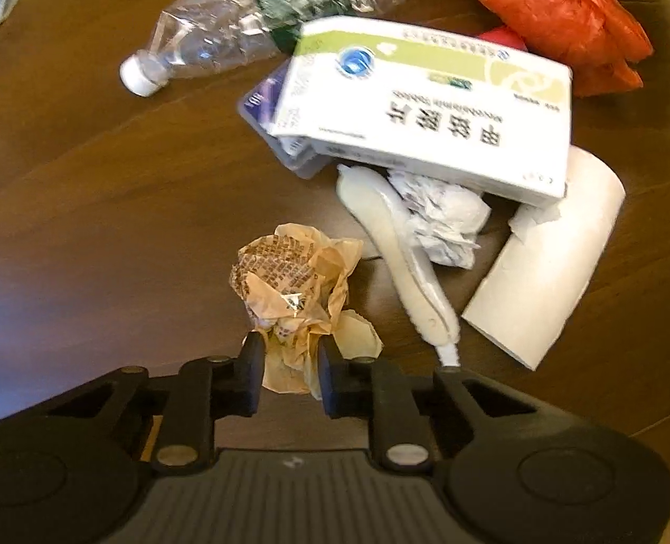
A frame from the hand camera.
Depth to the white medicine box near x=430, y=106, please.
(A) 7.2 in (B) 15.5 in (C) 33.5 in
(A)
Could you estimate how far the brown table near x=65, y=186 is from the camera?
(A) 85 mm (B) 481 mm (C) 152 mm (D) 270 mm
(D)
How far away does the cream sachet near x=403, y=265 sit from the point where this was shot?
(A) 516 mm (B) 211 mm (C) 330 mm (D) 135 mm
(B)
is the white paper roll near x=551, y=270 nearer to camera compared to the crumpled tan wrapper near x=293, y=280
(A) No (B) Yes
(A)
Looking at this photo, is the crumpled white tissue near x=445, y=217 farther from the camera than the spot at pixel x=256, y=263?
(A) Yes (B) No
(A)
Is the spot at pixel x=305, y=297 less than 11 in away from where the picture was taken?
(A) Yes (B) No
(A)
